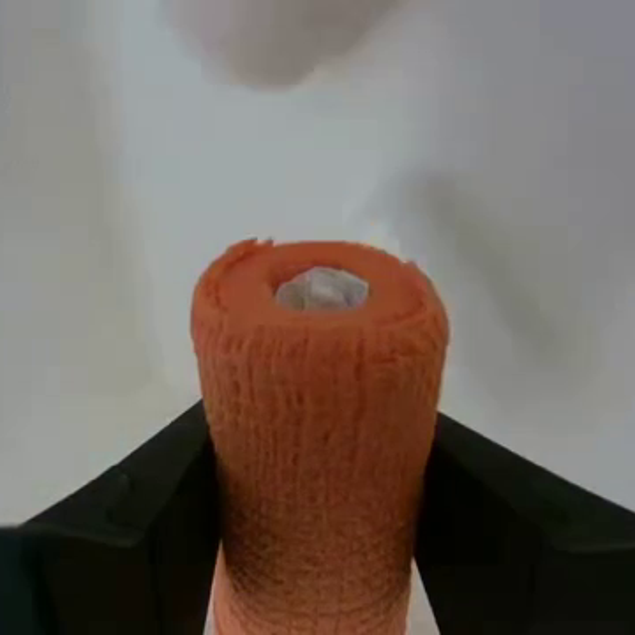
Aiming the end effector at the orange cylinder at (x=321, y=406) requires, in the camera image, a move up.
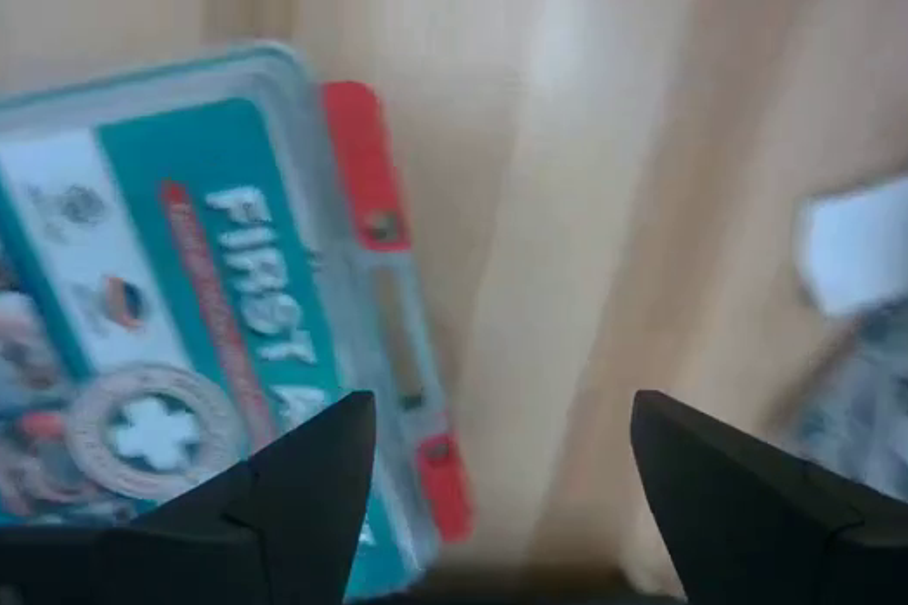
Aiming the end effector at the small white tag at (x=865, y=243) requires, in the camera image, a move up.
